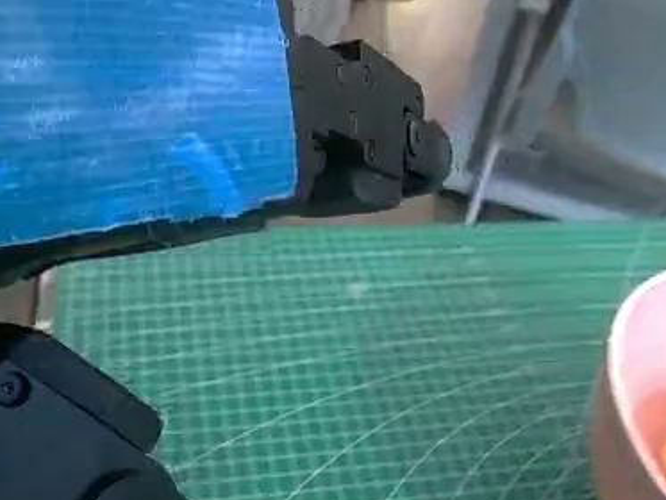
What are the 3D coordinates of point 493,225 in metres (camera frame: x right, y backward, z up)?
(0.111, -0.494, 0.016)

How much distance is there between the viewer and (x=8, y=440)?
7.5 cm

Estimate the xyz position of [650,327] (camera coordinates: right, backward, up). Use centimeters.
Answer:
(14.3, -32.1, -3.6)

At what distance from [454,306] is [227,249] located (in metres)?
0.144

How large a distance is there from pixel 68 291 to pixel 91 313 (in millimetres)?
23

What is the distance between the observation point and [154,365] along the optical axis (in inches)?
14.14

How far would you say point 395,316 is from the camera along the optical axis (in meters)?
0.412

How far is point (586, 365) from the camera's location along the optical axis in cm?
40.3

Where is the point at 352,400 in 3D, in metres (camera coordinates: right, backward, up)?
(0.010, -0.359, -0.079)

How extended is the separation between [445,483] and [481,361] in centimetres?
8.6

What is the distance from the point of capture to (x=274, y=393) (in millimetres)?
356

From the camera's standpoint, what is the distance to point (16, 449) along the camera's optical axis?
0.076 m

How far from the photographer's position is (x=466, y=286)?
0.441 meters

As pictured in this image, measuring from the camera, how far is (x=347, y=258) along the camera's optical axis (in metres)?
0.447

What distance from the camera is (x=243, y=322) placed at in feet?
1.286
